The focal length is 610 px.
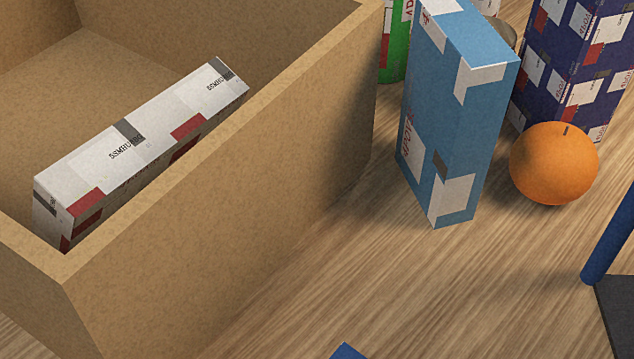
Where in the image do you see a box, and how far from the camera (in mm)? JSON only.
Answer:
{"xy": [131, 155], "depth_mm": 416}

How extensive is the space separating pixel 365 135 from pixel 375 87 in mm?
49

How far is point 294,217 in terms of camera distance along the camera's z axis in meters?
0.488

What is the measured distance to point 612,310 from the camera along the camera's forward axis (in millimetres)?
462

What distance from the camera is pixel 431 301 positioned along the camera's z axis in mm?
476

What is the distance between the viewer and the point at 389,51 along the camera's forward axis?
618 mm

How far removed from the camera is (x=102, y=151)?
409 millimetres

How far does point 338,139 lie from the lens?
492 millimetres

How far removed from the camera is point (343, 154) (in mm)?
516

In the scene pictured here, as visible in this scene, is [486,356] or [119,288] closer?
[119,288]

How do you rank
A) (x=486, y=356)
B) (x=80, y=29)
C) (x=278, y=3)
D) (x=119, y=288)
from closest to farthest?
1. (x=119, y=288)
2. (x=486, y=356)
3. (x=278, y=3)
4. (x=80, y=29)

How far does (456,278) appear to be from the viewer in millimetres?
489

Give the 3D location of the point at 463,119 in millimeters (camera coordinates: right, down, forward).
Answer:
(104, -42, 428)

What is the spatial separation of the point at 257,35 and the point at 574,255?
334mm

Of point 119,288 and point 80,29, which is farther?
point 80,29

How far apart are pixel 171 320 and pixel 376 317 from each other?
159mm

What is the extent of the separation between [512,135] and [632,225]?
19.5 cm

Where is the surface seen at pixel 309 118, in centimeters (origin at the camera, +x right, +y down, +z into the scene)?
(-0.5, -4.4, 43.2)
